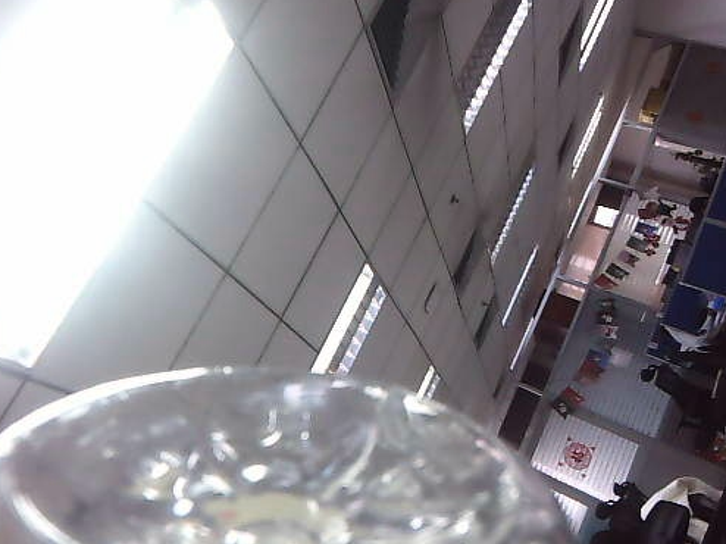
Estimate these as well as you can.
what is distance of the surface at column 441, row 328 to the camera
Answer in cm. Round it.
485
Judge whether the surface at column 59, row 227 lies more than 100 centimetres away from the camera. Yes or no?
yes
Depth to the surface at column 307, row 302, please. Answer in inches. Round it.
119
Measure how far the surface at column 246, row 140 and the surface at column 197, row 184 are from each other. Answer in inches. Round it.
10
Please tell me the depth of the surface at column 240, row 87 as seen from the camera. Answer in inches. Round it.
82
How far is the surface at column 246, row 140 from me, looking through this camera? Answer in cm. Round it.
222
